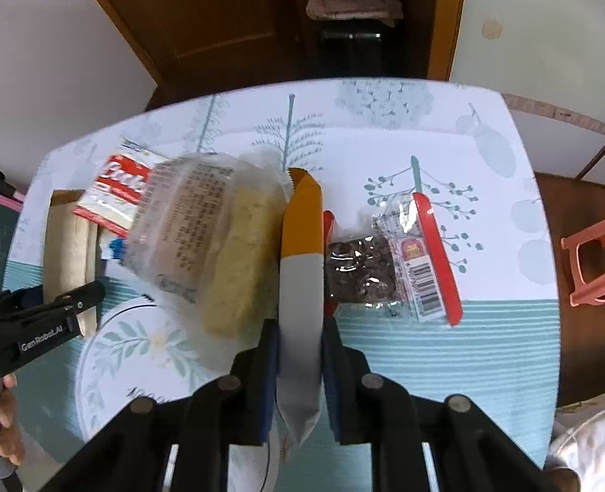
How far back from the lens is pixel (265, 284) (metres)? Roughly 0.136 m.
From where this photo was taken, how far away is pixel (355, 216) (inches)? It's 7.5 in away.
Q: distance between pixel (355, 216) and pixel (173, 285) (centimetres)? About 12.4 cm.
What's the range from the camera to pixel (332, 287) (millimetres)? About 159 mm from the camera.
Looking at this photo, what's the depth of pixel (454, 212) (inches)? Roughly 7.0 in.
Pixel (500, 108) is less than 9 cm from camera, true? No.
